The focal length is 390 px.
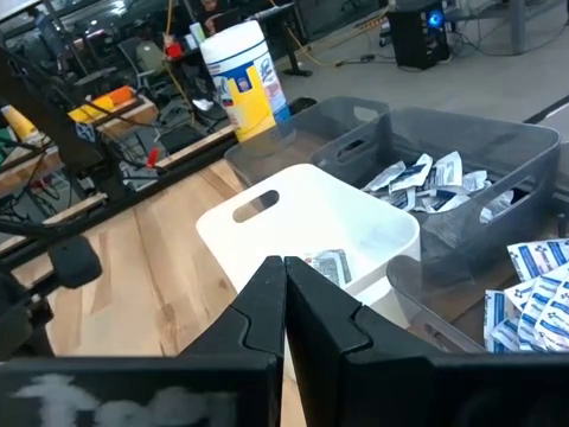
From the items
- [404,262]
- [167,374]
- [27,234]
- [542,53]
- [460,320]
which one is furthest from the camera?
[542,53]

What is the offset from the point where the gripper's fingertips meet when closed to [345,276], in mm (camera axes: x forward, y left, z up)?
(259, -55, -41)

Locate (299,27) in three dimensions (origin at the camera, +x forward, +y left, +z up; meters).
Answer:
(4.532, -0.166, 2.175)

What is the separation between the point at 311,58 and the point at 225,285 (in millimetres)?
4681

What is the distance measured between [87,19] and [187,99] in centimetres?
123.4

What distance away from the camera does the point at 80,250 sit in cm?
36.8

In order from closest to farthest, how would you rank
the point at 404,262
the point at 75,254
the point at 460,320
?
1. the point at 404,262
2. the point at 460,320
3. the point at 75,254

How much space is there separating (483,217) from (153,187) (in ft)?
1.920

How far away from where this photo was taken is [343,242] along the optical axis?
0.408m

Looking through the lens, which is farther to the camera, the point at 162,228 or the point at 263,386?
the point at 162,228

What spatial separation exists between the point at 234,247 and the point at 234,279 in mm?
84

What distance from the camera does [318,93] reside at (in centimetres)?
388.8

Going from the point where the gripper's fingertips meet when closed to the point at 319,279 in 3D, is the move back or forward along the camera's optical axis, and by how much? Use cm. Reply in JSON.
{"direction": "back", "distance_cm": 2.1}

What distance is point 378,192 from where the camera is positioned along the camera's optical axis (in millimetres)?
415

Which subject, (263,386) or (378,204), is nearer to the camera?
(263,386)

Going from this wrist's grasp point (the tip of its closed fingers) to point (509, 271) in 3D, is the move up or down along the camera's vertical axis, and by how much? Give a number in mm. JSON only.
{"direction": "down", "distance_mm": 27}

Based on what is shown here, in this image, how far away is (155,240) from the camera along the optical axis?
1.882ft

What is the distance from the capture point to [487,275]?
0.314 meters

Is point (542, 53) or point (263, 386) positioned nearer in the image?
point (263, 386)

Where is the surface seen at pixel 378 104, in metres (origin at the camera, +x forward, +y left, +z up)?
(0.498, -0.118, 0.137)

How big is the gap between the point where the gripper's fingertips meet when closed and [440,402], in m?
0.074

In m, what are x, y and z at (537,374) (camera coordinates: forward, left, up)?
(0.036, -0.022, -0.014)

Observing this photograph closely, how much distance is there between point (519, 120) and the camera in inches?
86.70

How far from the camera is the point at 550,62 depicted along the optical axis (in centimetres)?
267.2

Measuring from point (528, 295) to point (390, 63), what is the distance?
4.027 metres

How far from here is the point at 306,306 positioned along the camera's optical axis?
3.15 inches

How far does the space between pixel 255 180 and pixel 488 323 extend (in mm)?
362
